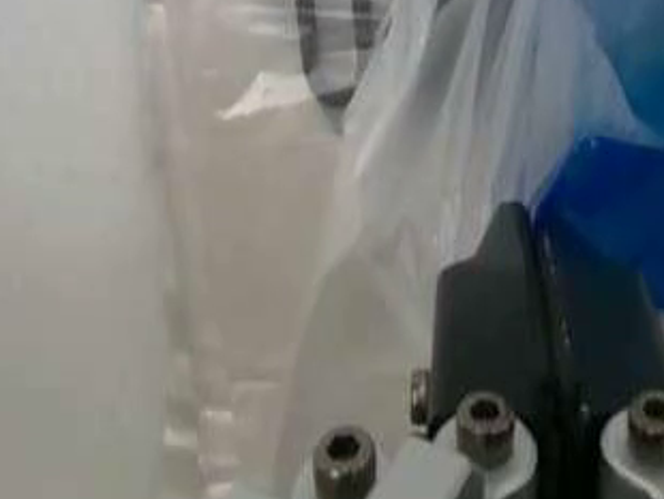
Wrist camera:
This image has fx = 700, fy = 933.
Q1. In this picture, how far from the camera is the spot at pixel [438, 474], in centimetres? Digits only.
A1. 7.8

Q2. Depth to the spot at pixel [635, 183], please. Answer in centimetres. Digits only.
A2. 13.0

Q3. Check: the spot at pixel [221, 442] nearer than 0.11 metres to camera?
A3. no

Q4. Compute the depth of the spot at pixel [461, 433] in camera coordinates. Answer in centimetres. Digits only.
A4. 8.8

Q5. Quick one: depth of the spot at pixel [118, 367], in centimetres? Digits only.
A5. 30.9

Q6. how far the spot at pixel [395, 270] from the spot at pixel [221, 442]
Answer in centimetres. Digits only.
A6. 9.2

